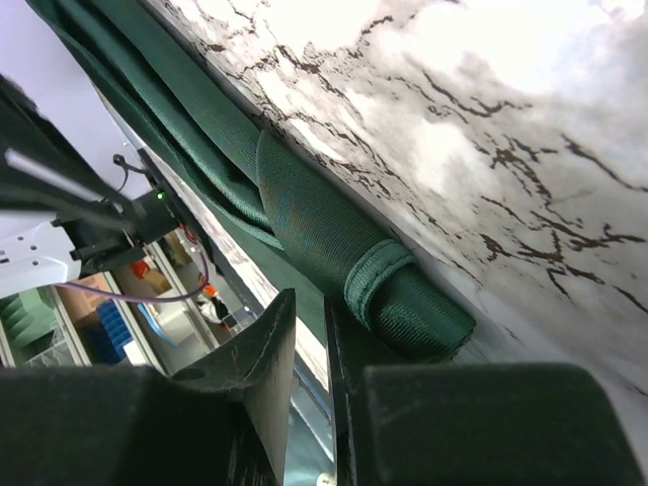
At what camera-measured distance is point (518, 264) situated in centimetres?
6.7

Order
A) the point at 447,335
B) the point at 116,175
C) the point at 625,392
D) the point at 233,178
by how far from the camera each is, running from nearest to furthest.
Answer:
the point at 625,392 → the point at 447,335 → the point at 233,178 → the point at 116,175

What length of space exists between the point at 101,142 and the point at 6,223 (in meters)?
0.373

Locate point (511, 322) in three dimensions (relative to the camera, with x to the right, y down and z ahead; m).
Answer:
(0.036, 0.015, 0.078)

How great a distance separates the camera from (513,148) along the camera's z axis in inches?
2.19

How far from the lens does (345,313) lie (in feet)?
0.377

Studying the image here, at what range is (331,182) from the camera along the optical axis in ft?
0.363

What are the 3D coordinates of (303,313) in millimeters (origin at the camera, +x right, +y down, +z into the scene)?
(-10, 29, 169)

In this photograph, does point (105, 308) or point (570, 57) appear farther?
point (105, 308)

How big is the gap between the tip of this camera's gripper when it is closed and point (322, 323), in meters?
0.012

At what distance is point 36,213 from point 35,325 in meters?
2.720

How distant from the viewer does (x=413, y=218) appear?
87mm

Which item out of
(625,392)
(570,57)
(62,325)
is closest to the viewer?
(570,57)

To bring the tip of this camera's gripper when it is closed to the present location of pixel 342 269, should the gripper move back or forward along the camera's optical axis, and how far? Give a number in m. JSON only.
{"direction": "back", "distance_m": 0.047}

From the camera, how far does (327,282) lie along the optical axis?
11.1cm

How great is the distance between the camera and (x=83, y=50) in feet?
0.601

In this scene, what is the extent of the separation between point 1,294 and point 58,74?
0.377m

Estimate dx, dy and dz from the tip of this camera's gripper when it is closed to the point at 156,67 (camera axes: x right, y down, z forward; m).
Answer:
(-0.059, -0.088, 0.002)

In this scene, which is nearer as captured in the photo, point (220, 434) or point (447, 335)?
point (220, 434)

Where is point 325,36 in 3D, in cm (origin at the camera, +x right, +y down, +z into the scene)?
(0.0, -4.0, 7.7)

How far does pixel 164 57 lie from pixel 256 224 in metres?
0.074

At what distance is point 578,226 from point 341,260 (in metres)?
0.057

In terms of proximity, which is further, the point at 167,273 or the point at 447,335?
the point at 167,273

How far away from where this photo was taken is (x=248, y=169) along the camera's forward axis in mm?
125

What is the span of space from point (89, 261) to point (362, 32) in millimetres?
507

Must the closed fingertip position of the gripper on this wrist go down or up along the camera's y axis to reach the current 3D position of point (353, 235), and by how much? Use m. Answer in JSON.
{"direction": "up", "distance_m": 0.022}

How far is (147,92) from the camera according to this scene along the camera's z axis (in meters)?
0.155
